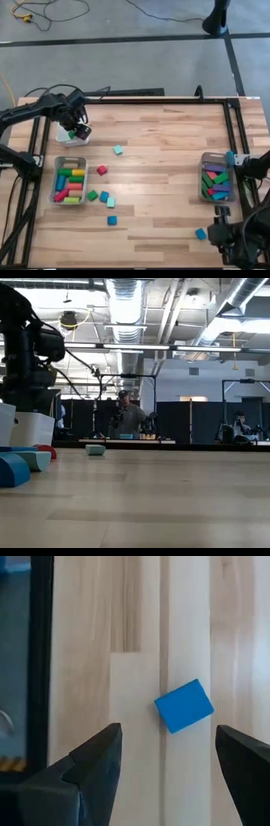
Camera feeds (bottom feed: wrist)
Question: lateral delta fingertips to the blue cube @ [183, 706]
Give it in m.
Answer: Right: 0.018 m.

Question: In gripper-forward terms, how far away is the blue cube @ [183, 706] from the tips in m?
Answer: Roughly 0.079 m.

